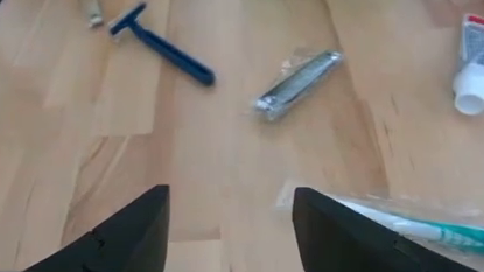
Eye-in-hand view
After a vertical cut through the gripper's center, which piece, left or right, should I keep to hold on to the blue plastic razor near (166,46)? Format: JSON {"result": "left"}
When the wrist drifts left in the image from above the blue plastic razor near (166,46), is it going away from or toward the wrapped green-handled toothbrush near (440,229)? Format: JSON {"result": "away from"}
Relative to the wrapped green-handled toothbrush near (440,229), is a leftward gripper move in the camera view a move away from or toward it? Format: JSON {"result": "away from"}
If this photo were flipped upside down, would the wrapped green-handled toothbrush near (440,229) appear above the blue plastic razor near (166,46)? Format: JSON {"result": "yes"}
